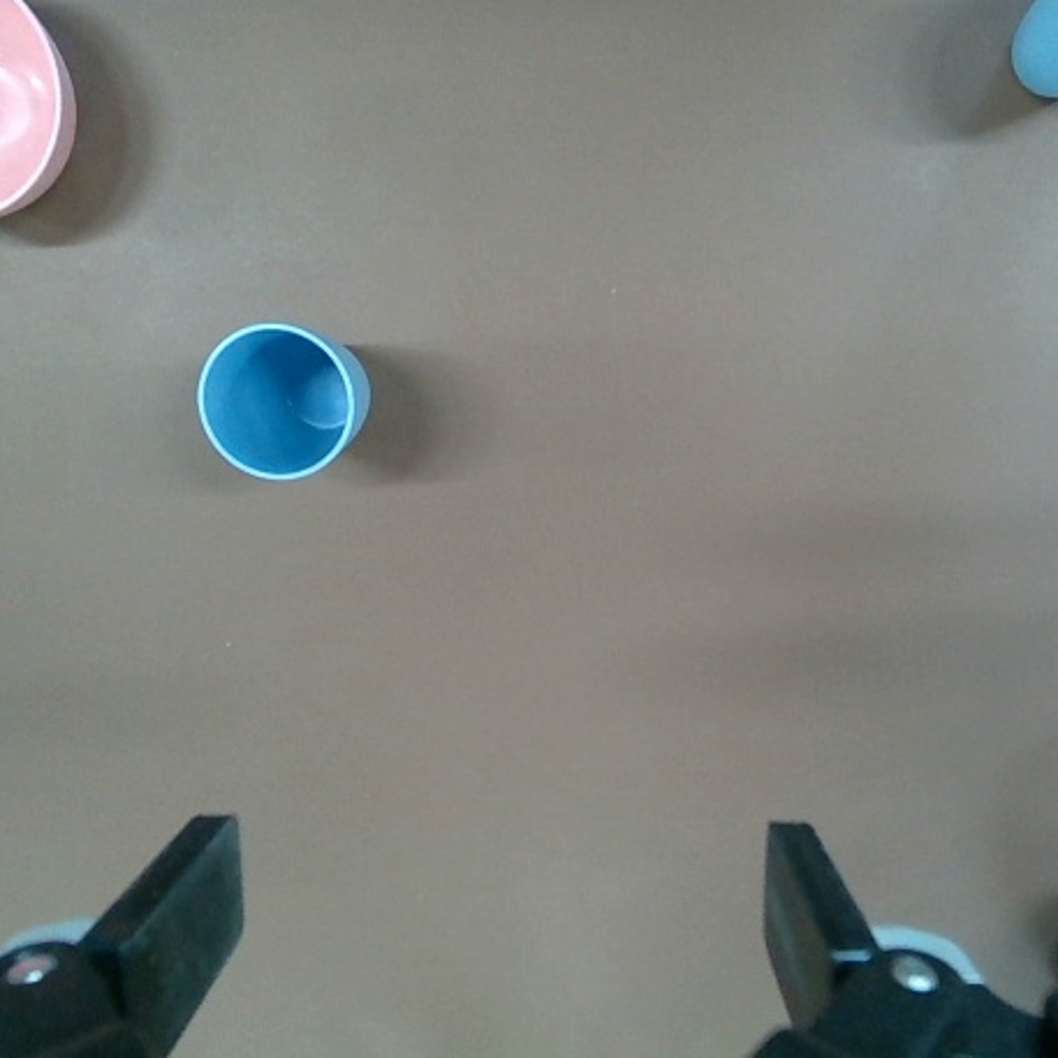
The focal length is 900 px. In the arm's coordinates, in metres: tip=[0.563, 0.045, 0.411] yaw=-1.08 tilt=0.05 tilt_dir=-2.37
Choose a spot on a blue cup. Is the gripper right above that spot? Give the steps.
Blue cup: pixel (283, 392)
Spot straight below the gripper: (538, 507)
Gap right in the image ≈ -0.154 m
Gap up in the image ≈ 0.075 m
Image right, in the arm's axes = (cos(yaw), sin(yaw)) = (cos(-1.08), sin(-1.08)) = (0.471, -0.882)
Image up, in the arm's axes = (-sin(yaw), cos(yaw)) = (0.882, 0.471)
Move = gap right × image right + gap up × image up = -0.154 × (0.471, -0.882) + 0.075 × (0.882, 0.471) = (-0.006, 0.171) m
Target = tip + move = (0.563, 0.045) + (-0.006, 0.171) = (0.557, 0.216) m
Length of the move = √((-0.006)² + 0.171²) = 0.171 m
Lined up (within 0.02 m)? 0.171 ≥ 0.02, so no
